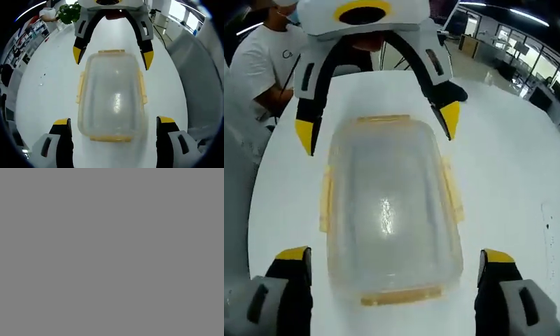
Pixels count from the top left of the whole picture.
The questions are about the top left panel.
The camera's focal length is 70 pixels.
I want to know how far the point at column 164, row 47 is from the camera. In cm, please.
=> 27.8 cm
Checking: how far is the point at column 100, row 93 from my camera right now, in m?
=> 0.193 m
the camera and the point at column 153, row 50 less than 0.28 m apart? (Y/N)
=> Y
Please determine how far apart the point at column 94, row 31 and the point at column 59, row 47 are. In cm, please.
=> 23.0 cm
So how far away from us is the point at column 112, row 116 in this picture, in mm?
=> 168 mm
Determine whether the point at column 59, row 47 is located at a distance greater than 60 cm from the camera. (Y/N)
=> N
